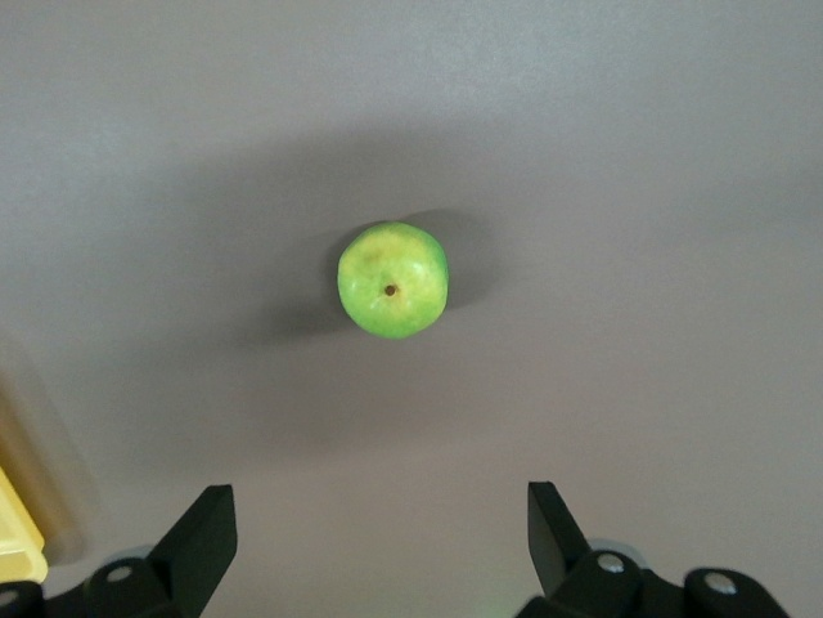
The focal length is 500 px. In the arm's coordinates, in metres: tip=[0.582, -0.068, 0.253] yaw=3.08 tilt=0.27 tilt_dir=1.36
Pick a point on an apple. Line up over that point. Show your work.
Apple: pixel (392, 278)
Going straight down, the gripper lands at: (406, 297)
Offset right in the image ≈ -0.009 m
Offset up in the image ≈ 0.012 m
Image right, in the arm's axes = (cos(yaw), sin(yaw)) = (cos(3.08), sin(3.08)) = (-0.998, 0.062)
Image up, in the arm's axes = (-sin(yaw), cos(yaw)) = (-0.062, -0.998)
Move = offset right * image right + offset up * image up = -0.009 * (-0.998, 0.062) + 0.012 * (-0.062, -0.998) = (0.008, -0.013) m
Target = tip + move = (0.582, -0.068) + (0.008, -0.013) = (0.590, -0.081) m
Length of the move = sqrt(0.008^2 + (-0.013)^2) = 0.015 m
Lined up before moving (within 0.02 m)? 0.015 < 0.02, so yes
